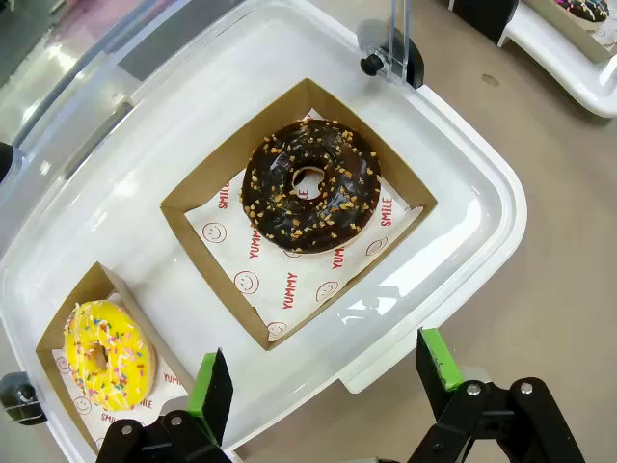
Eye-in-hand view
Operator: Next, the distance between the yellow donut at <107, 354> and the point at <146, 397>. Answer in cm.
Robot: 4.8cm.
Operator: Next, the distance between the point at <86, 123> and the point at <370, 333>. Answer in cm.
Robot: 29.9cm.
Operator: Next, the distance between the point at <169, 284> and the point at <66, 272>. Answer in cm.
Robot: 12.8cm.
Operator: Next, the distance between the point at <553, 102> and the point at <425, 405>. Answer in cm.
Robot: 27.0cm.
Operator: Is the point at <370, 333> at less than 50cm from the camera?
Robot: Yes.
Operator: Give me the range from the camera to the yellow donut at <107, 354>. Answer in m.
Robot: 0.239m.
